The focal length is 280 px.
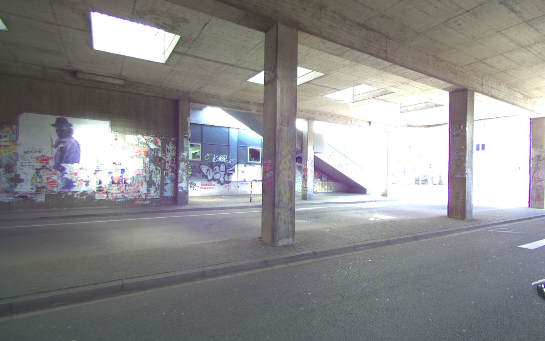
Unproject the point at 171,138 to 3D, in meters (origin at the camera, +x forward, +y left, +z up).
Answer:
(12.24, 4.54, 1.45)

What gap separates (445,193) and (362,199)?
7.39m

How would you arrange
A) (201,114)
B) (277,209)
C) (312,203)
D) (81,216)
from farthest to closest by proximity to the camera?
(201,114) > (312,203) > (81,216) > (277,209)

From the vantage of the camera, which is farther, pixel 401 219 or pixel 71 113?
pixel 71 113

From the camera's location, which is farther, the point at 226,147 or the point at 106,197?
the point at 226,147

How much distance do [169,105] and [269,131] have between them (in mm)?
8461

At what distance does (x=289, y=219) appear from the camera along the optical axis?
343 inches

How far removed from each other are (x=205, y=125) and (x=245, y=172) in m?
3.79

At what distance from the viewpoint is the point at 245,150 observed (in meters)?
17.8

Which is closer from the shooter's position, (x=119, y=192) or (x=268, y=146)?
(x=268, y=146)

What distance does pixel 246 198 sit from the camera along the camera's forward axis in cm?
1461

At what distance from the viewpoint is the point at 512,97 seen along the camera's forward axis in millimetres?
10933

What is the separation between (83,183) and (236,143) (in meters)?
8.80

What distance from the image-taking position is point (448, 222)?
7.91 metres

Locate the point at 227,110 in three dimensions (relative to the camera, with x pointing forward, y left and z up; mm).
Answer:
(15495, 2589, 3307)

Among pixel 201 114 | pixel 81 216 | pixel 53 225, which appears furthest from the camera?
pixel 201 114

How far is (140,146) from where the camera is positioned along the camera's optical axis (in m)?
11.6

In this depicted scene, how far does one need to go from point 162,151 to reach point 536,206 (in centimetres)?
1656

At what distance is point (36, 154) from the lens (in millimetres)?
9873

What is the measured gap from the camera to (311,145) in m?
16.1

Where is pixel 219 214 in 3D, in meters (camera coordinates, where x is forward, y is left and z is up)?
(9.92, 1.95, -1.41)

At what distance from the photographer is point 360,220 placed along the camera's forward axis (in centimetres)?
792

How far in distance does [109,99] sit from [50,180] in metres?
3.56
